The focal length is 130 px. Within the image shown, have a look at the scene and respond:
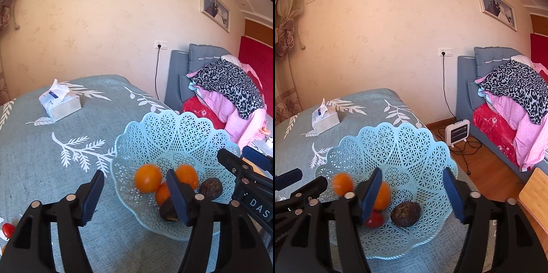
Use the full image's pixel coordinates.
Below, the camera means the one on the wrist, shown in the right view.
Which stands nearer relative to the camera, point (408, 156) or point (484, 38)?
point (408, 156)

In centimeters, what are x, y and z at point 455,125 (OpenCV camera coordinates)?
(43.8, -10.8, 122.9)

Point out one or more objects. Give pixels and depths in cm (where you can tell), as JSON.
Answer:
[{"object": "pale blue lattice basket", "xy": [392, 143], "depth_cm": 23.9}, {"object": "tissue box", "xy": [325, 120], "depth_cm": 34.4}, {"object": "red fruit", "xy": [375, 219], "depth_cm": 13.4}, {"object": "wooden board", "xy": [547, 208]}, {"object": "dark brown fruit", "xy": [405, 214], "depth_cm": 13.3}, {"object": "small white heater", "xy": [458, 132], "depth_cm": 128.0}]

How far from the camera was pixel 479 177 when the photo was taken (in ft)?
3.245

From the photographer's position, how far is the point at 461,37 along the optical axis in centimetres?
107.5

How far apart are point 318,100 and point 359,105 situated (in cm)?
84.4

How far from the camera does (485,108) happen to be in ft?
3.750

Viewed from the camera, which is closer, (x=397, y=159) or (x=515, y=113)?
(x=397, y=159)

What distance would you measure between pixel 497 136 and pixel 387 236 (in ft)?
4.039

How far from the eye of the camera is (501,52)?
1.059 metres

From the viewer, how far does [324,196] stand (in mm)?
150

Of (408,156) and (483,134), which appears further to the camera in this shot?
(483,134)

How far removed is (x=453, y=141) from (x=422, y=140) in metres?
1.186

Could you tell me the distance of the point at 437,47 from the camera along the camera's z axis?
108.5 cm

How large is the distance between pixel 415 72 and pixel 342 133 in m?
1.061

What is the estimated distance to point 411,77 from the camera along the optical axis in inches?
46.43

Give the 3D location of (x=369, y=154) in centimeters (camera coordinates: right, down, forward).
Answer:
(-8.0, 3.3, 23.7)

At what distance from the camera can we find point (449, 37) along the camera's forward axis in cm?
105.1
